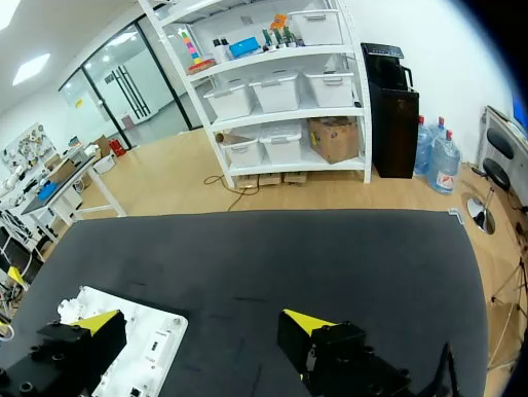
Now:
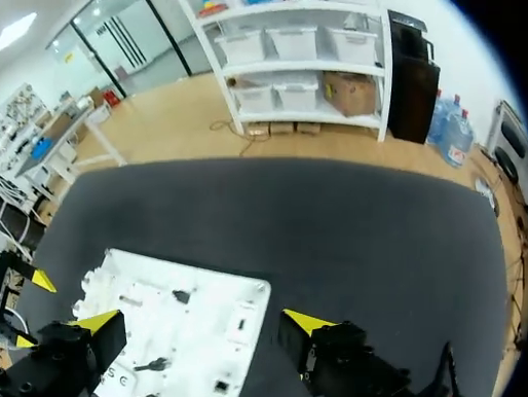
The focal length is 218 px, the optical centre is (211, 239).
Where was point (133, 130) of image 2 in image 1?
[135, 181]
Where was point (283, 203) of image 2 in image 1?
[212, 252]
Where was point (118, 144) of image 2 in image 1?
[120, 195]
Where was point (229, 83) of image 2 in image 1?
[218, 139]
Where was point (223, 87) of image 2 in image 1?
[213, 143]
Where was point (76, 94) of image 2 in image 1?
[84, 140]
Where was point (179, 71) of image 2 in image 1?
[180, 124]
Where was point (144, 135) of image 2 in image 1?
[144, 187]
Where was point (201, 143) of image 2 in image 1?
[195, 197]
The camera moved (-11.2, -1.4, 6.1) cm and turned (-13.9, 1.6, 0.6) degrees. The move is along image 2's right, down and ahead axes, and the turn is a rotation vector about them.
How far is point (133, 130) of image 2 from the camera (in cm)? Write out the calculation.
Match in image 1: (135, 181)
Lens distortion: too large to triangulate
Depth by eye ≈ 224.9 cm
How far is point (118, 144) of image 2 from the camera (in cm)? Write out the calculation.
Match in image 1: (120, 195)
Lens distortion: too large to triangulate
Depth by eye ≈ 218.6 cm
